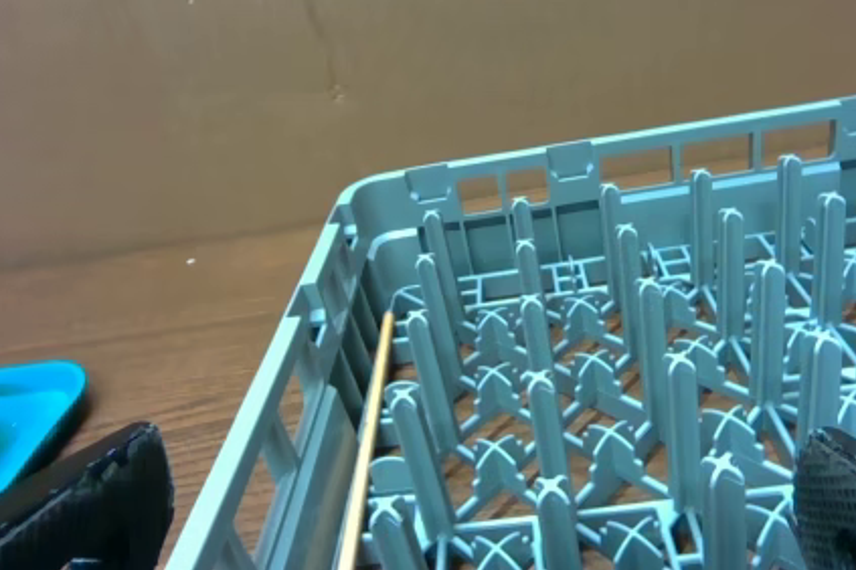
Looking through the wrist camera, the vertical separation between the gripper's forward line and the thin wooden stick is 17 cm down.
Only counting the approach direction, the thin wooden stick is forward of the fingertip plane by 14 cm.
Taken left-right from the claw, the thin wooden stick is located 6 cm to the left.
